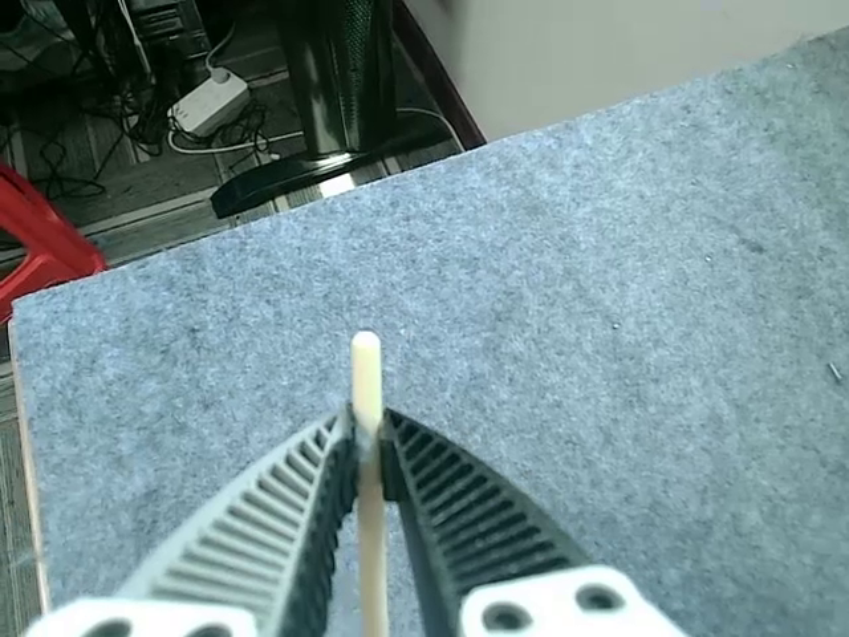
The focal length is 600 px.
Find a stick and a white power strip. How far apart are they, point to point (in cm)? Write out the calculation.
Stick: pixel (366, 384), depth: about 12.4 cm
White power strip: pixel (222, 96), depth: about 120.3 cm
Difference in the image plane: about 60.6 cm
Depth difference = 120.3 - 12.4 = 107.9 cm
Total distance = sqrt(difference in the image plane^2 + depth difference^2) = sqrt(60.6^2 + 107.9^2) = 123.8 cm
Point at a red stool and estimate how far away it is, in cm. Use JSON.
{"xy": [60, 258], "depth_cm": 95.7}
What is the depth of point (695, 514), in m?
0.268
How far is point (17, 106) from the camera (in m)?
1.236
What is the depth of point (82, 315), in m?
0.300
